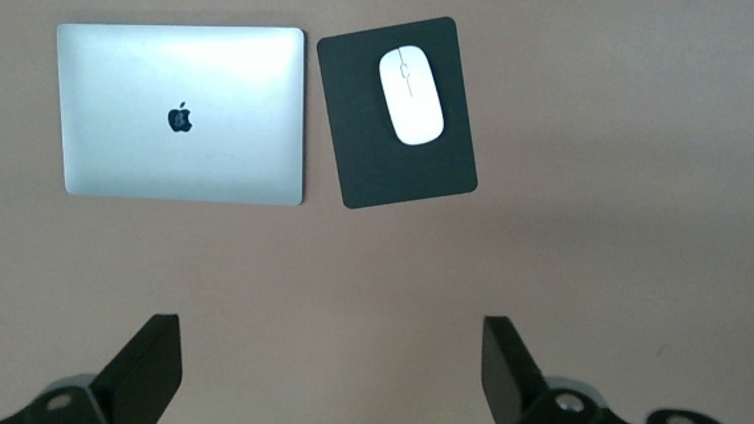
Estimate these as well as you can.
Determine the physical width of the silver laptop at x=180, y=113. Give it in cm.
21 cm
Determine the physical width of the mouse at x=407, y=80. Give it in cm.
6 cm
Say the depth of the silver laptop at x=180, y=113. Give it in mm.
622 mm
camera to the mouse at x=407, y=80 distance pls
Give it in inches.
23 in
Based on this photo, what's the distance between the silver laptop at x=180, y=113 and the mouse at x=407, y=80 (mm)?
276 mm
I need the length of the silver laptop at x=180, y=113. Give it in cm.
30 cm
